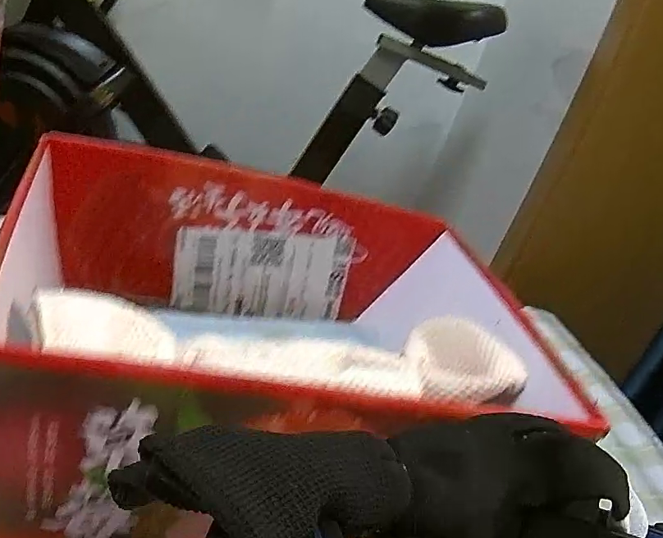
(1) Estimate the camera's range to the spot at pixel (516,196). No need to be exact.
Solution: 101 cm
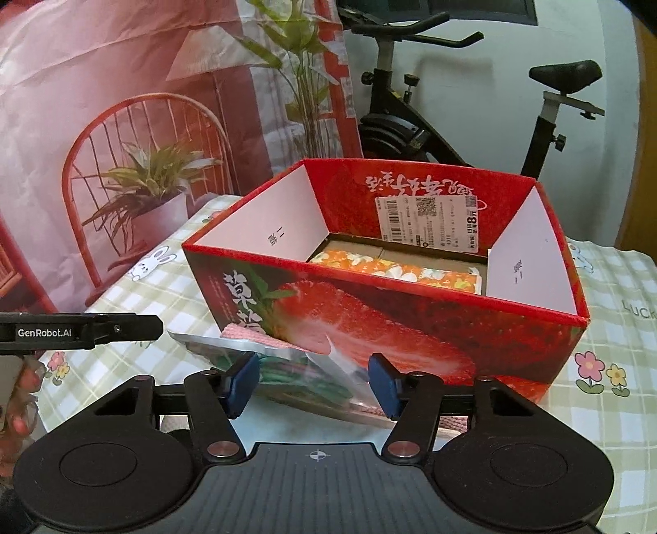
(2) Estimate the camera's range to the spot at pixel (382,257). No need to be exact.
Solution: 40 cm
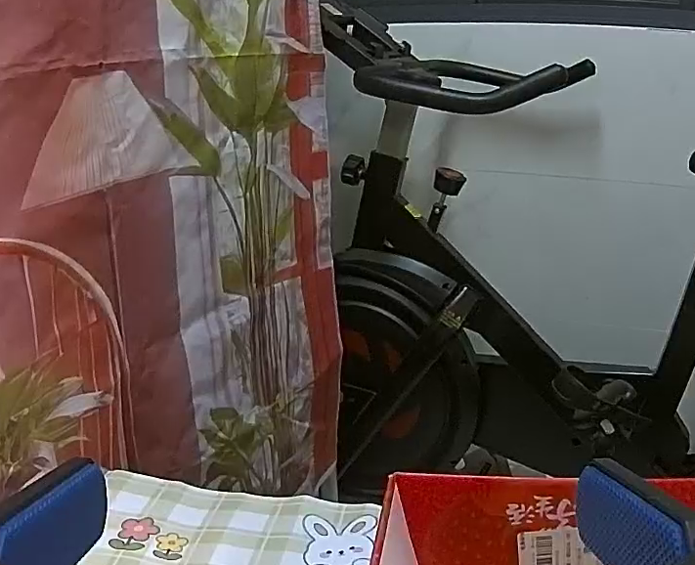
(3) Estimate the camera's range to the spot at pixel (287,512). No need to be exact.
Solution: 72 cm
